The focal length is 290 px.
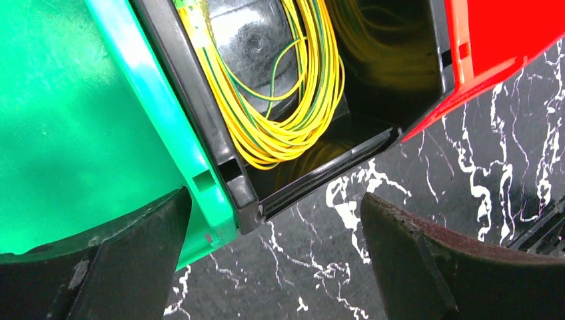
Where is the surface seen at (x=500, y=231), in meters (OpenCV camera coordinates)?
(0.260, 0.079, 0.331)

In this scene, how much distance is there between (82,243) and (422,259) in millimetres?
99

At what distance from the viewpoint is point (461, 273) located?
0.221 feet

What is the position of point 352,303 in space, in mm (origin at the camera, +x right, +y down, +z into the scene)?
(68, 128, 261)

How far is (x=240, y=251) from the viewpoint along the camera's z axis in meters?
0.203

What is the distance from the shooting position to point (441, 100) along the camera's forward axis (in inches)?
5.54

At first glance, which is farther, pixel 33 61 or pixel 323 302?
pixel 323 302

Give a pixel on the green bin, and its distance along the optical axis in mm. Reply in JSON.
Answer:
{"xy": [73, 127], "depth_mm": 146}

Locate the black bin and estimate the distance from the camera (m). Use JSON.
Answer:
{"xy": [233, 193], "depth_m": 0.113}

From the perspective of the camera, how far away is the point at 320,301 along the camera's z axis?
0.803 ft

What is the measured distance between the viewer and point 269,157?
16.1cm

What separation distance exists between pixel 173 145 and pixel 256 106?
0.088 metres

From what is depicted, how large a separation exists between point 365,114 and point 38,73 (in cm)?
18.1

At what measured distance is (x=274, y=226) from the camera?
209mm

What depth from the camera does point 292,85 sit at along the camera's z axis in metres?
0.187

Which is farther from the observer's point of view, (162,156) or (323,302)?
(323,302)

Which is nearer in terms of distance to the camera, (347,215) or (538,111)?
(347,215)

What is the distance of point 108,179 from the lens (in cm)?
15.6

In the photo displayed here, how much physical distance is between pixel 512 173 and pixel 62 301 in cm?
39.7
